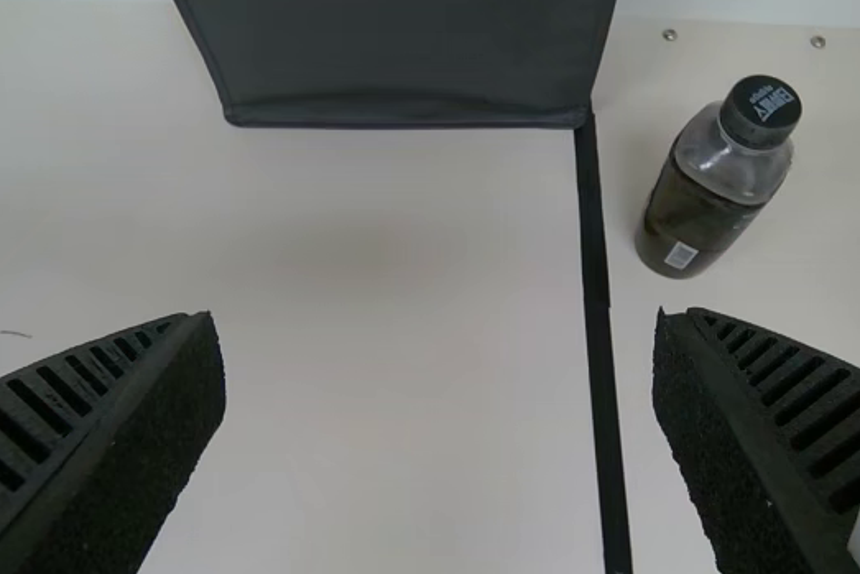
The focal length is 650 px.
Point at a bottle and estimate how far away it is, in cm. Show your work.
Pixel: (725, 165)
Opposite edges: (675, 141), (760, 209)
Apparent span = √((760 − 675)² + (209 − 141)²) = 109 px
Physical span ≈ 6.5 cm
Distance from the camera = focal length × physical span ÷ apparent span = 650 × 6.5 ÷ 109 = 38.8 cm
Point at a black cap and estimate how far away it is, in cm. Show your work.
Pixel: (763, 106)
Opposite edges: (739, 144), (781, 81)
Apparent span = √((781 − 739)² + (144 − 81)²) = 76 px
Physical span ≈ 4.2 cm
Distance from the camera = focal length × physical span ÷ apparent span = 650 × 4.2 ÷ 76 = 35.9 cm
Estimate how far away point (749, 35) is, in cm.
59.6
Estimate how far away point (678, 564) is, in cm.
40.1
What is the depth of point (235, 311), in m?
0.457
